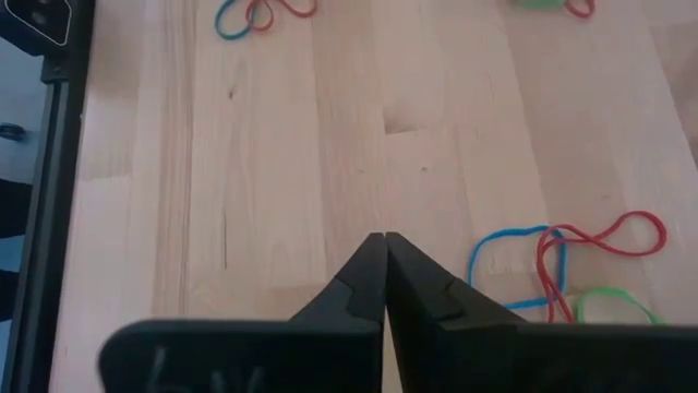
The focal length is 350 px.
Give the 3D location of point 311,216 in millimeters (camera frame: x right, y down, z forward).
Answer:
(-23, 14, 234)

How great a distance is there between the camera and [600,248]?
211 millimetres

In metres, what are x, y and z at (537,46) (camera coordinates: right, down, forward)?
(0.134, -0.105, 0.248)

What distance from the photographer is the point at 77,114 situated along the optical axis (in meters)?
0.28

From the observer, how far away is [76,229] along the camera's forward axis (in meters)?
0.25

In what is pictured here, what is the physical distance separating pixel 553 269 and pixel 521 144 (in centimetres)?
8.1

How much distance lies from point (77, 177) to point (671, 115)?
1.348 feet

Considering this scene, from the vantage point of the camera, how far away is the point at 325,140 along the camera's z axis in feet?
0.81

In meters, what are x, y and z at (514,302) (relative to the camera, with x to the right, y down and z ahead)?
(0.099, 0.063, 0.208)

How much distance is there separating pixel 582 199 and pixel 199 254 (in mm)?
248

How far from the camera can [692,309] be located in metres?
0.20

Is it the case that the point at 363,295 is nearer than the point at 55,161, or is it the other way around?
the point at 363,295

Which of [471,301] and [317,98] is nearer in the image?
[471,301]

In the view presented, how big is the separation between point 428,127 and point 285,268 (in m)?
0.13

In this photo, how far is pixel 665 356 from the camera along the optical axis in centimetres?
3.5

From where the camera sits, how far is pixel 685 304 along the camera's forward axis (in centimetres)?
19.9

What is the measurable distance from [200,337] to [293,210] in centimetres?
20.3

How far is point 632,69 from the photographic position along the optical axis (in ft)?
0.78

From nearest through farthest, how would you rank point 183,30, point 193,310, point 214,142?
1. point 193,310
2. point 214,142
3. point 183,30

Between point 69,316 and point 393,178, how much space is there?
0.23 m

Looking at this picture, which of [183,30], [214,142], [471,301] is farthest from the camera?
[183,30]

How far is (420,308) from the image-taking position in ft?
0.22

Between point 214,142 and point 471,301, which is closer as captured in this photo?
point 471,301
